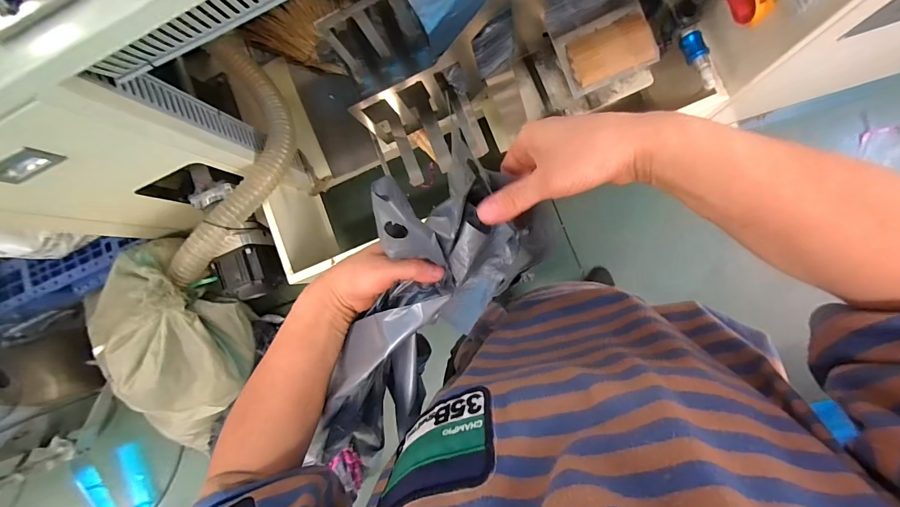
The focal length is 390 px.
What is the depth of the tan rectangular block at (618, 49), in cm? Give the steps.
Opposite edges: (569, 65), (653, 33)
True size ≈ 16.6 cm
Apparent size = √((653 − 569)² + (65 − 33)²) = 90 px
Depth = focal length × true size / apparent size = 390 × 16.6 / 90 = 71.9 cm
